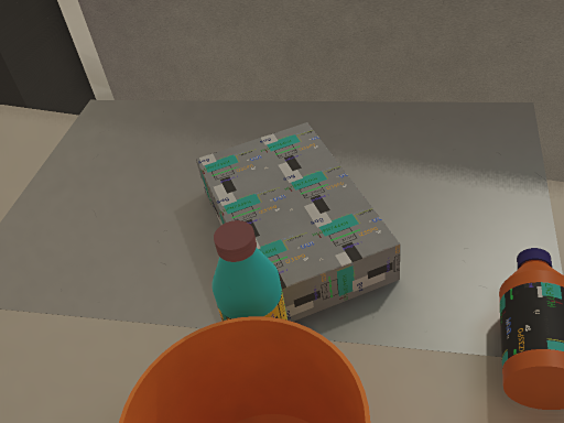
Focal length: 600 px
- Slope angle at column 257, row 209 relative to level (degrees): 0
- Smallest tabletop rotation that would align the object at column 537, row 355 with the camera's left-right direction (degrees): 78
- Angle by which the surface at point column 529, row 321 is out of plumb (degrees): 64
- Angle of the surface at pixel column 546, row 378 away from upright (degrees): 0
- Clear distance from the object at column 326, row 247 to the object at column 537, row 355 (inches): 3.7
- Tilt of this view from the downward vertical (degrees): 47
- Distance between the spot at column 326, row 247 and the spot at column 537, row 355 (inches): 8.2
